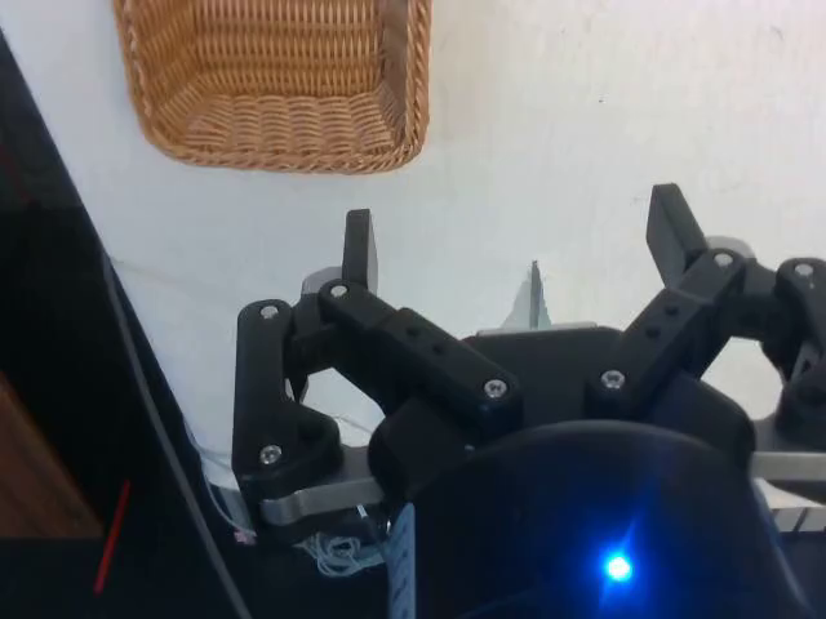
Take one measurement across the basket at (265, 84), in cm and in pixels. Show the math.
Real size ~ 19.2 cm
Edges: (130, 86), (427, 86)
Apparent size = 427 - 130 = 297 px
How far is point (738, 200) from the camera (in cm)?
64.7
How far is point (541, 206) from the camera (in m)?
0.654
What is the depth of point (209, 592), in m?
1.086
